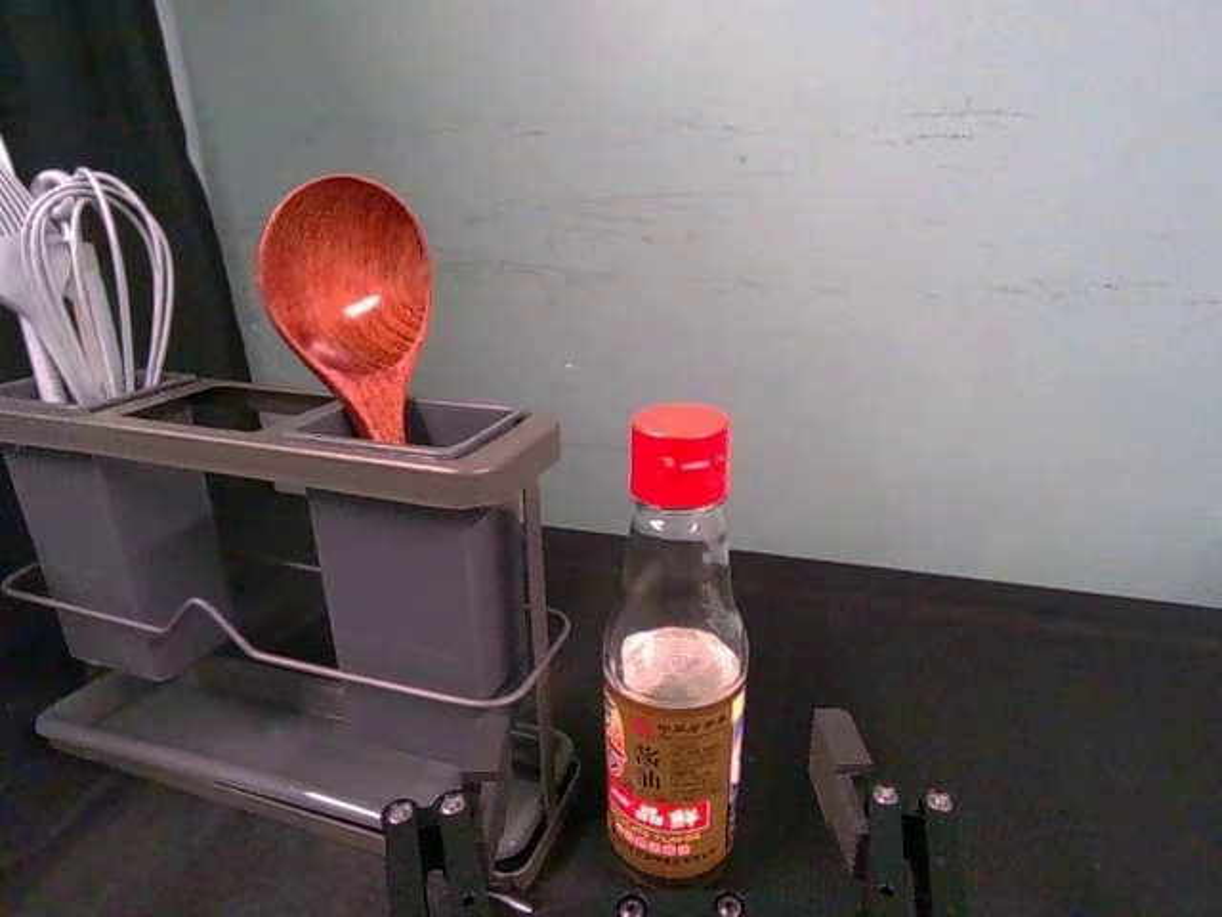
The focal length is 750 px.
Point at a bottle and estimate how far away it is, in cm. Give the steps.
Position in the image: (676, 635)
Opposite edges: (604, 644), (747, 644)
Apparent size = 747 - 604 = 143 px
True size ≈ 4.5 cm
Depth = focal length · true size / apparent size = 750 · 4.5 / 143 = 23.6 cm
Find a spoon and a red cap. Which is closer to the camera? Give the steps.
Spoon: pixel (346, 276), depth ≈ 26.0 cm
Red cap: pixel (680, 440), depth ≈ 20.4 cm
Depths: 20.4 < 26.0
Closer to the camera: red cap
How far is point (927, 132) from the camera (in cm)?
64.7
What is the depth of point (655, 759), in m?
0.236
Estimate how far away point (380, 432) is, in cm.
25.6
